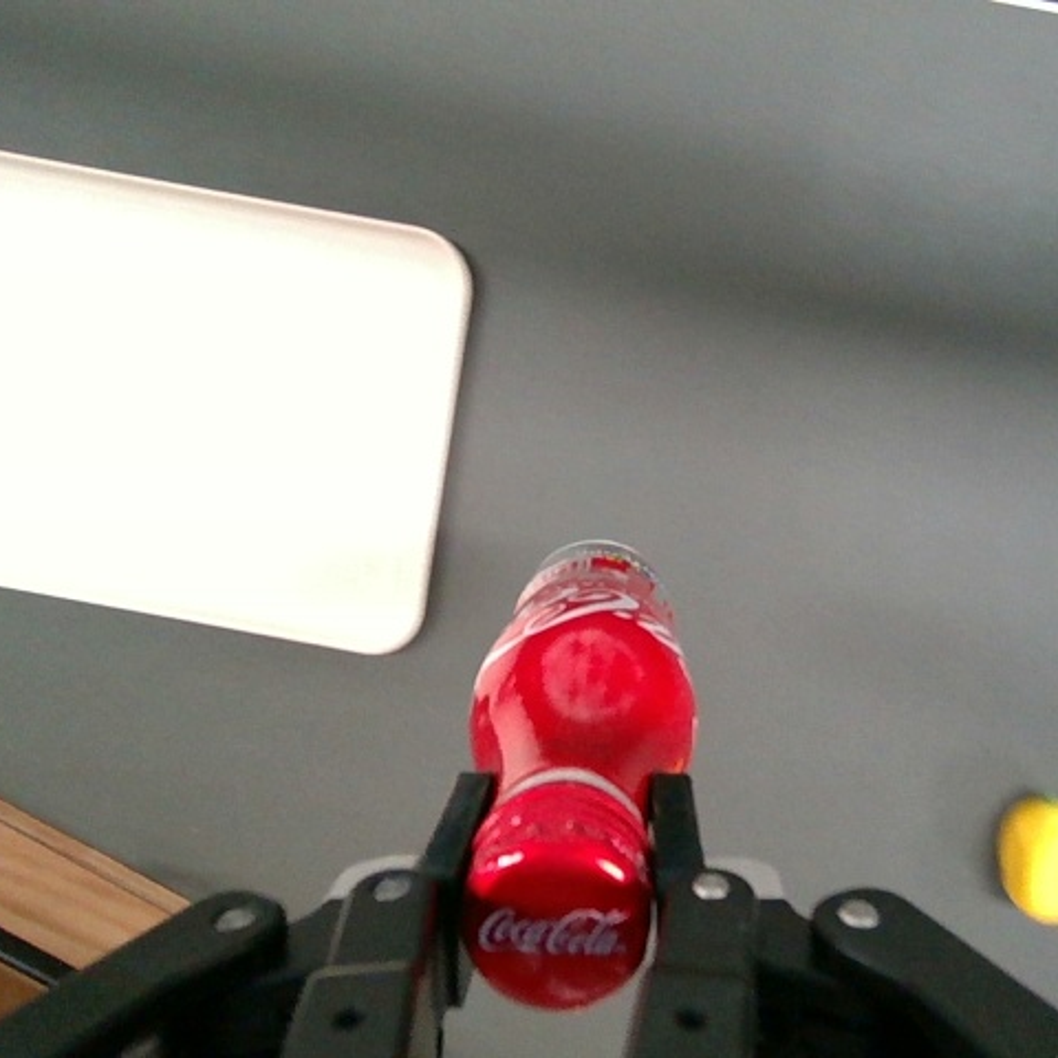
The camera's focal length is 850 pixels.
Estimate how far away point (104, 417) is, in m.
0.523
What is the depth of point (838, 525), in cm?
53.6
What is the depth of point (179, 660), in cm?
55.4
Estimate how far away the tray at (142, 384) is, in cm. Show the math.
Real size ≈ 26.7 cm
Opposite edges: (119, 607), (196, 187)
Size in the image = √((196 - 119)² + (607 - 187)²) = 427 px
Depth = focal length × real size / size in the image = 850 × 26.7 / 427 = 53.1 cm
